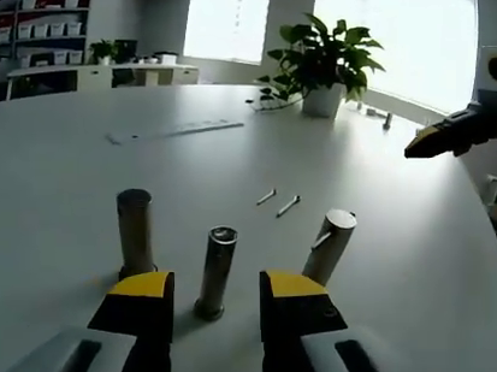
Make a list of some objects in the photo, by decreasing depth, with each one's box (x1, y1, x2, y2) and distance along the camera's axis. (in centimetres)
- white storage bin: [67, 22, 82, 37]; 395.6 cm
- white storage bin: [49, 22, 65, 37]; 369.9 cm
- white storage bin: [18, 24, 32, 40]; 326.4 cm
- green potted plant: [90, 40, 117, 65]; 281.8 cm
- green potted plant: [259, 14, 384, 118]; 73.6 cm
- metal cylinder: [117, 189, 156, 278]; 12.5 cm
- metal cylinder: [303, 209, 356, 287]; 12.4 cm
- metal cylinder: [194, 226, 238, 320]; 11.1 cm

